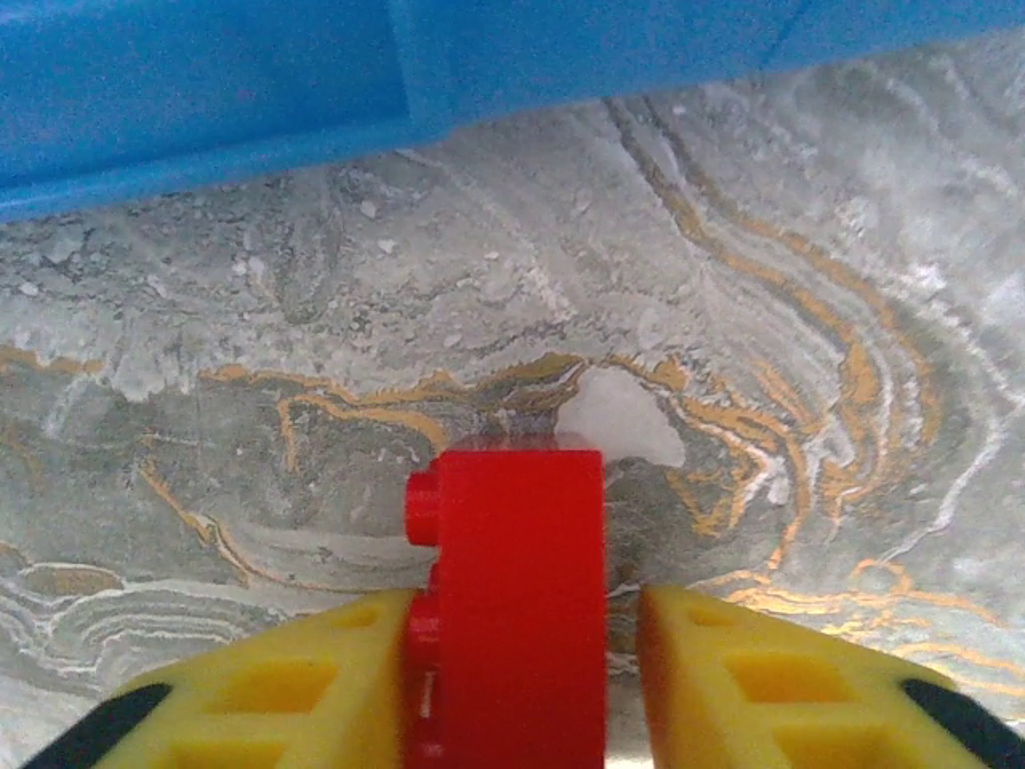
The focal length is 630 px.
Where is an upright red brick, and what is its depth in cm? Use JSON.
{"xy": [510, 547], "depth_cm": 7.3}
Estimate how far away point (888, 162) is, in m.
0.103
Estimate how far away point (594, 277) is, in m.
0.103
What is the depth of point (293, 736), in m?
0.056
